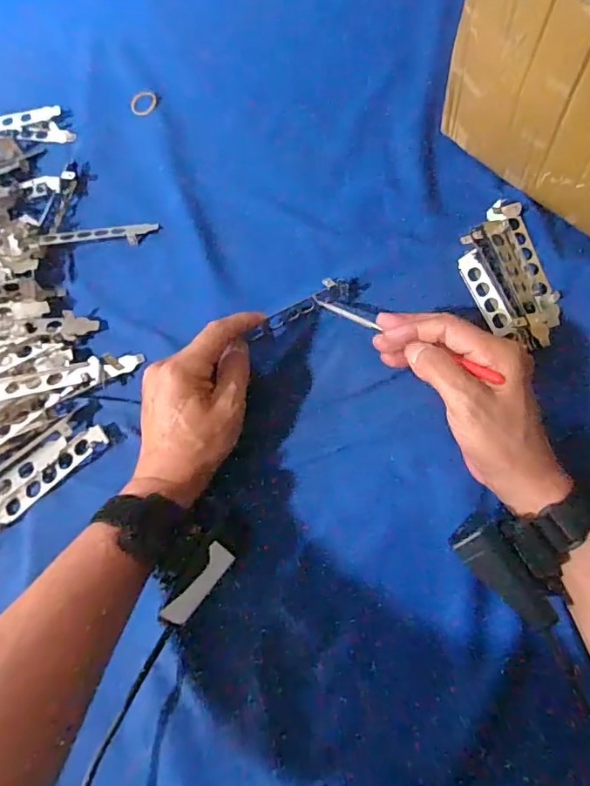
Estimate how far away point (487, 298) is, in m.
0.424
